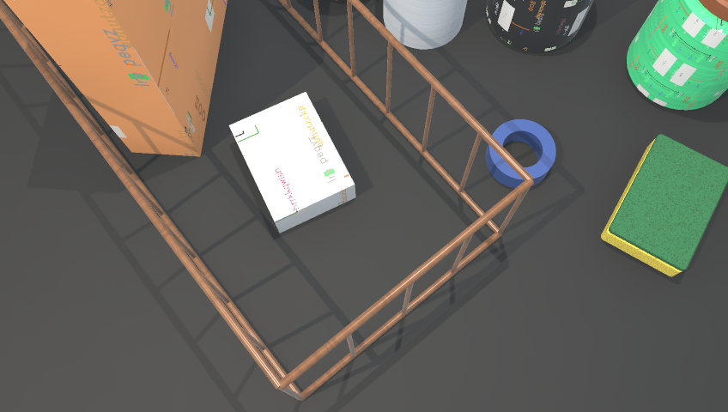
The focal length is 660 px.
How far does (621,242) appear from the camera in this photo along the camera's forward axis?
1.640 ft

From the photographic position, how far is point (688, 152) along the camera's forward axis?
1.680 ft

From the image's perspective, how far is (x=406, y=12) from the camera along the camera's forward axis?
53.4 cm

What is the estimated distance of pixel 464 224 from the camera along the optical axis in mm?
521

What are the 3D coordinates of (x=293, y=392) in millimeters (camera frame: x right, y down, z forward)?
(-45, 119, 418)

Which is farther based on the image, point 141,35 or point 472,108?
point 472,108

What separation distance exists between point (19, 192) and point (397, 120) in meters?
0.315

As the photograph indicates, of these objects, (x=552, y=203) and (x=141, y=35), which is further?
(x=552, y=203)

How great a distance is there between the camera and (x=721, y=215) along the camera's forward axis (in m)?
0.521

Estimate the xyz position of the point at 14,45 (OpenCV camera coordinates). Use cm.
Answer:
(-31.1, -14.3, 58.4)

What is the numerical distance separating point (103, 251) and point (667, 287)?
43.9 centimetres

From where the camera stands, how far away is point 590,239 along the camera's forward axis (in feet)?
1.692

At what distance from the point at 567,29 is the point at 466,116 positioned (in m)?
0.178

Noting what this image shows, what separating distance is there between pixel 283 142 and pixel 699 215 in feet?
1.053

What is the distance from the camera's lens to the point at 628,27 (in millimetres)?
581

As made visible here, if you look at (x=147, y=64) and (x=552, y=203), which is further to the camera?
(x=552, y=203)

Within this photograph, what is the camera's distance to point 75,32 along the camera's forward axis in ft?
1.252
